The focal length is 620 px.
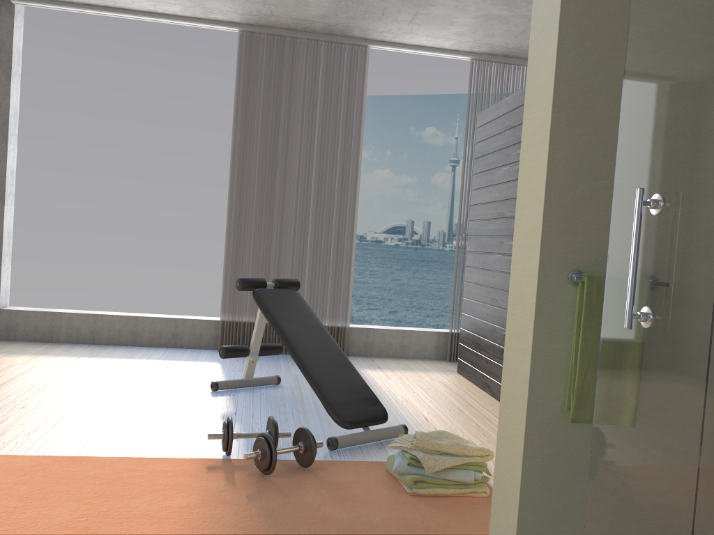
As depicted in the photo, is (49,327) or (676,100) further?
(49,327)

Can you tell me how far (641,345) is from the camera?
1.33 m

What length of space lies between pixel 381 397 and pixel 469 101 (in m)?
2.87

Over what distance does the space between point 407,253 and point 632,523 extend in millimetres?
34439

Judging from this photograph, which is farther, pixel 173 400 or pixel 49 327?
pixel 49 327

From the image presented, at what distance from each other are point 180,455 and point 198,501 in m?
0.50

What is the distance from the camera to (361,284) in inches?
1444

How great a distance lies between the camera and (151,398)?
3.67 metres

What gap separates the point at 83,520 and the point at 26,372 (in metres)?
2.36

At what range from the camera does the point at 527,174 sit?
190cm

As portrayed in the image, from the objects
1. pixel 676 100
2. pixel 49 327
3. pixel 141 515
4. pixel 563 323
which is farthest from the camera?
pixel 49 327

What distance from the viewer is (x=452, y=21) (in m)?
4.74

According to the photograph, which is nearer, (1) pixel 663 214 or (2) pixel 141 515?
(1) pixel 663 214

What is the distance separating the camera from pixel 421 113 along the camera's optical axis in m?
35.3

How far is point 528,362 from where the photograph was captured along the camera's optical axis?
181cm

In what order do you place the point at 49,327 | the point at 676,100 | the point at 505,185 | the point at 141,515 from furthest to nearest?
the point at 49,327, the point at 505,185, the point at 141,515, the point at 676,100

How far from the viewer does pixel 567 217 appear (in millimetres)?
1792

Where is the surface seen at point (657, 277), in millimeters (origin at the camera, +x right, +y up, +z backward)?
(627, -21, -1293)

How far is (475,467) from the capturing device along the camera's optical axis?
254 centimetres

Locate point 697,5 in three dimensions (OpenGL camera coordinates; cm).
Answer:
(67, 52, -122)

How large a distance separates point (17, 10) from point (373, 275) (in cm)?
3172

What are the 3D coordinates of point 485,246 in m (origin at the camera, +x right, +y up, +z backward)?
(0.97, 0.16, -4.68)

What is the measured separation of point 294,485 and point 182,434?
2.70 ft
